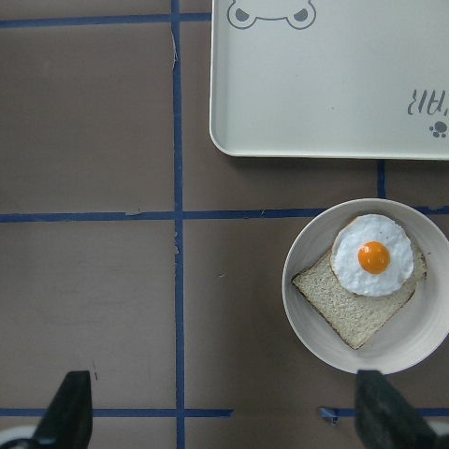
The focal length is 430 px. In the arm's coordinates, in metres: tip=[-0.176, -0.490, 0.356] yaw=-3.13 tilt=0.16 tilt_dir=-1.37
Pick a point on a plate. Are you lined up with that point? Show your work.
Plate: pixel (436, 328)
Where the gripper would land: (208, 287)
Gap right in the image ≈ 0.256 m
Gap up in the image ≈ -0.049 m
Image right, in the arm's axes = (cos(yaw), sin(yaw)) = (cos(-3.13), sin(-3.13)) = (-1.000, -0.012)
Image up, in the arm's axes = (-sin(yaw), cos(yaw)) = (0.012, -1.000)
Move = gap right × image right + gap up × image up = 0.256 × (-1.000, -0.012) + (-0.049) × (0.012, -1.000) = (-0.257, 0.046) m
Target = tip + move = (-0.176, -0.490) + (-0.257, 0.046) = (-0.433, -0.444) m
Length of the move = √((-0.257)² + 0.046²) = 0.261 m
Lined up (within 0.02 m)? 0.261 ≥ 0.02, so no
